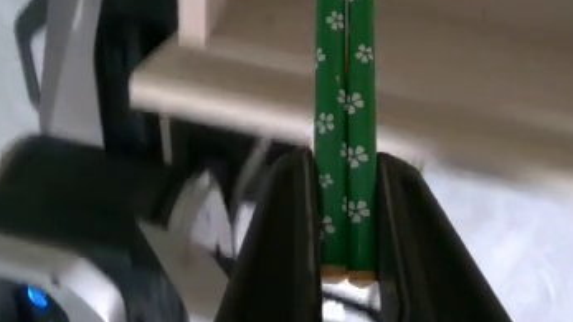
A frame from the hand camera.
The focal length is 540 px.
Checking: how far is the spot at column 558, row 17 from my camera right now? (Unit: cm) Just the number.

42.0

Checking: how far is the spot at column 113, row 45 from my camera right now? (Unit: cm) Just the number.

72.2

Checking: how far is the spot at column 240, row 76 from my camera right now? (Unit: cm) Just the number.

34.0

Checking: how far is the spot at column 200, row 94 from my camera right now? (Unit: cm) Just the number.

32.6

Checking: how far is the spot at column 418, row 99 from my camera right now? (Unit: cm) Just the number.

33.2

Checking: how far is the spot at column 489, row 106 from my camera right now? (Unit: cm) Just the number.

33.0

